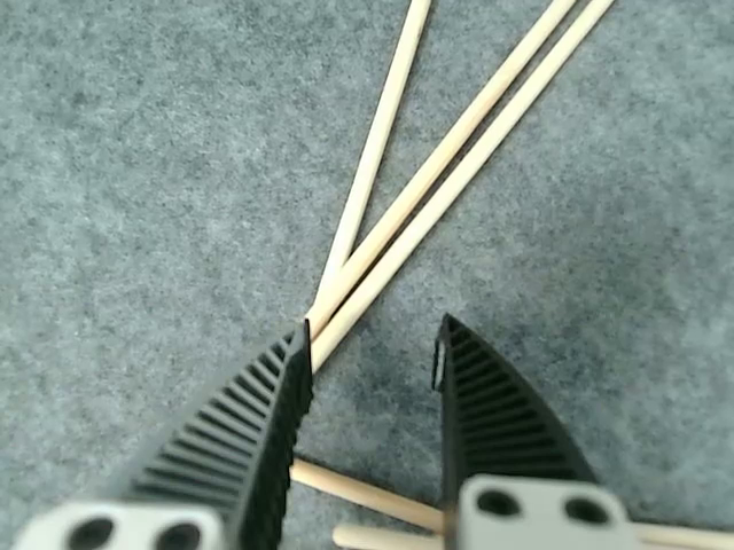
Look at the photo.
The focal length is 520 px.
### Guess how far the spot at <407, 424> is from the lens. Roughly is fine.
Around 16 centimetres

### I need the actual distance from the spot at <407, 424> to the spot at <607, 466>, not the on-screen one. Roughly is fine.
Around 6 centimetres

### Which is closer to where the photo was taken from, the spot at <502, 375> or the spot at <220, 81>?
The spot at <502, 375>

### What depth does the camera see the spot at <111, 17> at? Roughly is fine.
Around 16 centimetres

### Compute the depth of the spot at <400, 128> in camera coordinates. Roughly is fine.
Around 16 centimetres

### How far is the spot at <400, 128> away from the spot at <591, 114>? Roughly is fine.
Around 6 centimetres

